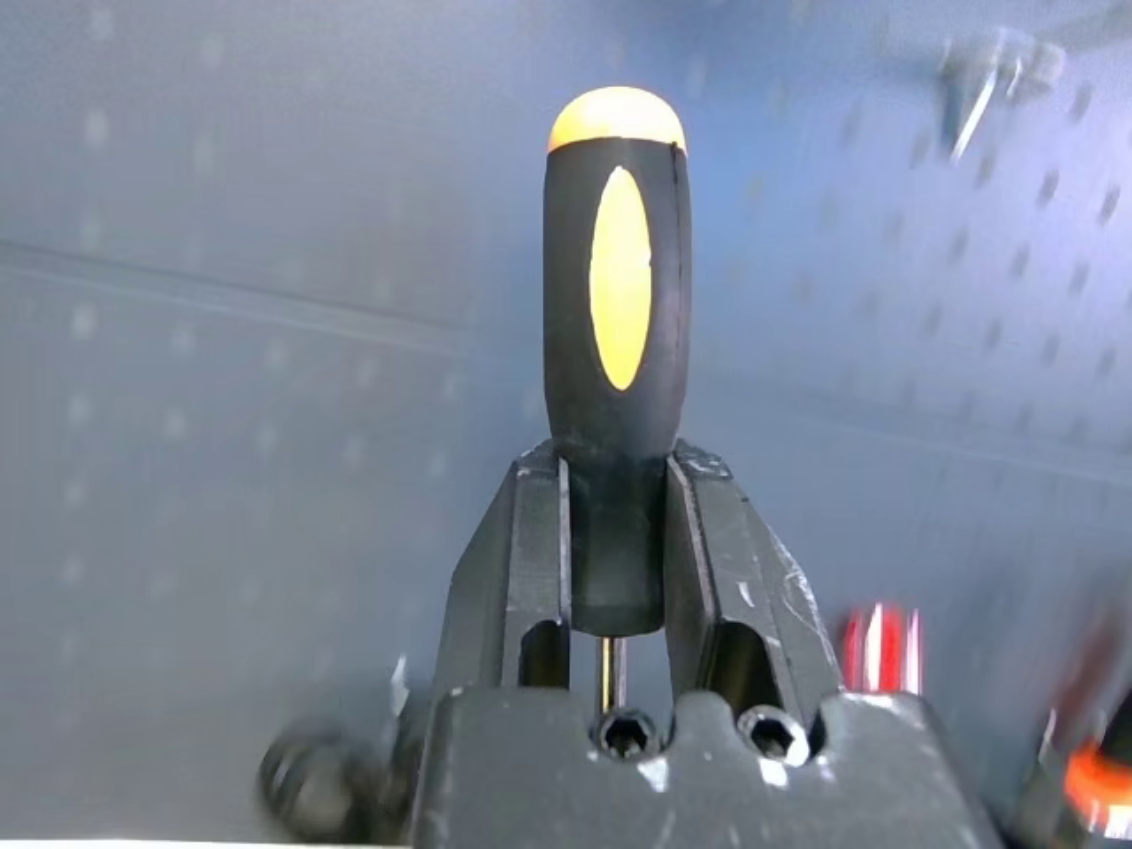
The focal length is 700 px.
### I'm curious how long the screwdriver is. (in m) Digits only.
0.083

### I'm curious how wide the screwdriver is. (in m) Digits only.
0.022

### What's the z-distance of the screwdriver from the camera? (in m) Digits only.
0.104

